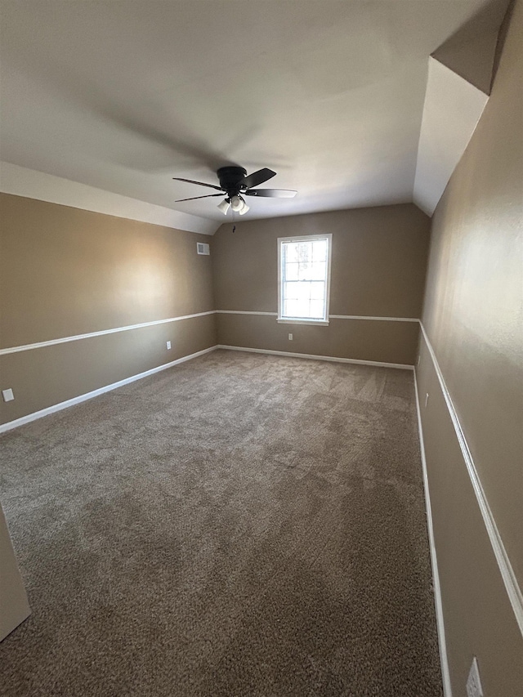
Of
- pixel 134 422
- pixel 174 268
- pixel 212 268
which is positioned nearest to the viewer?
pixel 134 422

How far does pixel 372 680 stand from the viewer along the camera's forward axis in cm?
104

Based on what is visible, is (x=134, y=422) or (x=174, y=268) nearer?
(x=134, y=422)

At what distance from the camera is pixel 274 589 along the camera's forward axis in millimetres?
1354

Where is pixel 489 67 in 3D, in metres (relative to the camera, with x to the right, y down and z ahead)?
(0.99, -1.23, 1.21)

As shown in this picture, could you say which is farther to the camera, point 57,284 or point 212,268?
point 212,268

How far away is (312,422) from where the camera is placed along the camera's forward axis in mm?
2873

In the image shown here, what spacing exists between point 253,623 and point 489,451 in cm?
122

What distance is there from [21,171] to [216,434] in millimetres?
3052

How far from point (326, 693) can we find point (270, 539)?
25.4 inches

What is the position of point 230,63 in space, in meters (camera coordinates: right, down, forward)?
(-0.15, -1.37, 1.33)

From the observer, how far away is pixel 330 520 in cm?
173

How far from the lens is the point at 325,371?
440 centimetres

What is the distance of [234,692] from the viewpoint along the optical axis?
1.02m

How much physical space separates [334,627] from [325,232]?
4603 millimetres

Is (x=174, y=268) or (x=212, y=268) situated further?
(x=212, y=268)

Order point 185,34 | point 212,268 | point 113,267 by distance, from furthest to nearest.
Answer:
point 212,268, point 113,267, point 185,34

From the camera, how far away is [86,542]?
1.62m

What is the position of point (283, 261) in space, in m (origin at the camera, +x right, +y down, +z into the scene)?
(0.39, -1.58, 4.99)

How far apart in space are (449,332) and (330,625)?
1.65 m

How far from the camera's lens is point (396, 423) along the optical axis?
9.30 feet

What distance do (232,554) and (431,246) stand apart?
3911mm

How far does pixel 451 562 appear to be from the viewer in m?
1.14
